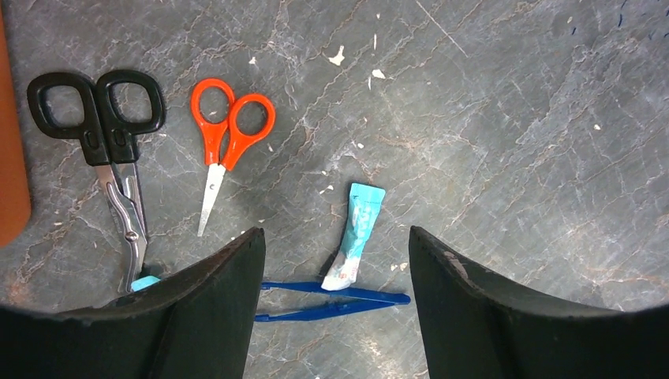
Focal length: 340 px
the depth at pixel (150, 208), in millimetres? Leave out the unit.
197
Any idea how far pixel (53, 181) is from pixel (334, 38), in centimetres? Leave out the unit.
17.2
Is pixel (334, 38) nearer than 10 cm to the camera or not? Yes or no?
no
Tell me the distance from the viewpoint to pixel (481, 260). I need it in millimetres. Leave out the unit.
248
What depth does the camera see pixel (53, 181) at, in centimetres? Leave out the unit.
18.4
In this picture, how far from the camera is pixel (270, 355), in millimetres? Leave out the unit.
243
